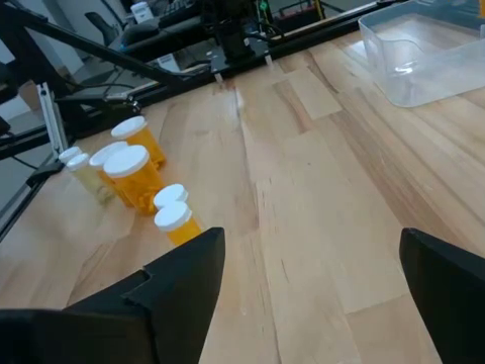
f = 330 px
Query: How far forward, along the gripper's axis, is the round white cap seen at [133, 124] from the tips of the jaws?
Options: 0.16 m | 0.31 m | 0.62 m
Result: 0.31 m
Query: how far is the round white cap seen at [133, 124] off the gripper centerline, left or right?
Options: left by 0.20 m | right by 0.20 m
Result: left by 0.20 m
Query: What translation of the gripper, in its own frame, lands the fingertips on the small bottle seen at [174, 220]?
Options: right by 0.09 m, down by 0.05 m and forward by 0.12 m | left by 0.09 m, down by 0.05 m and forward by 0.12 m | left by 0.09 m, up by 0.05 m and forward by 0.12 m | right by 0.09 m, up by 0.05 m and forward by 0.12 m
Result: left by 0.09 m, down by 0.05 m and forward by 0.12 m
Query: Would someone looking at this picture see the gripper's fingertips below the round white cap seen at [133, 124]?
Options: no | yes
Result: yes
